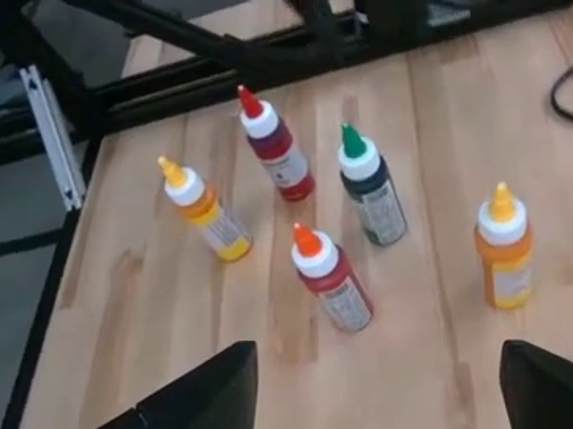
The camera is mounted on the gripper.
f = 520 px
[request] To back away from the small food coloring bottle at <504, 238>, should the gripper move toward the left or right side of the image?
[reply] left
[request] If a robot misplaced the white cap at <318, 265> onto the small food coloring bottle at <504, 238>'s location, which direction in the image fixes it, right or left?
[reply] left
